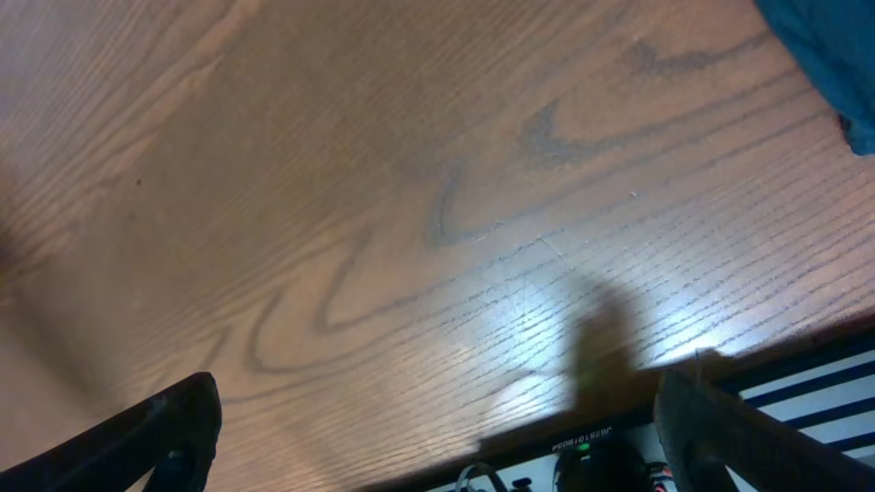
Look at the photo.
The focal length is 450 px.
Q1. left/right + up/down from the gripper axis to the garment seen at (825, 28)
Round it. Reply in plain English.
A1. To line the gripper up with the garment seen at (825, 28) in its own frame, it should move 8 in right and 3 in up.

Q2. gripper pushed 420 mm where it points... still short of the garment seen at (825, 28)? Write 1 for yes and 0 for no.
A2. 0

